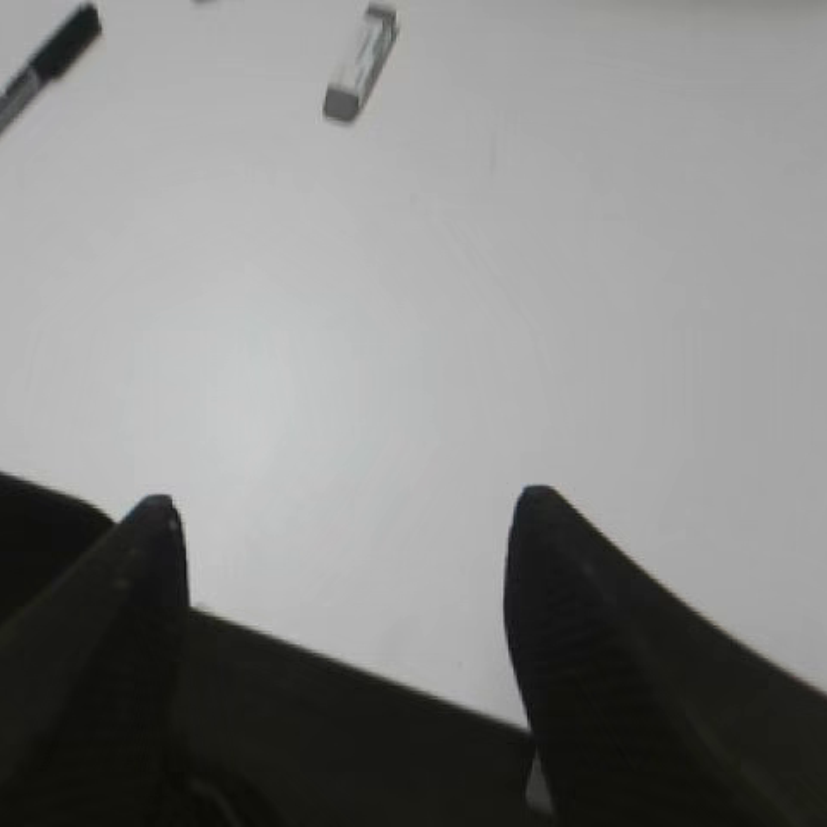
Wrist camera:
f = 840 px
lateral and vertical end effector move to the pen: left by 16.1 centimetres; up by 2.4 centimetres
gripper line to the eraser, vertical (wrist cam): up by 4.5 centimetres
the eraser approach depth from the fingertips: 34.0 centimetres
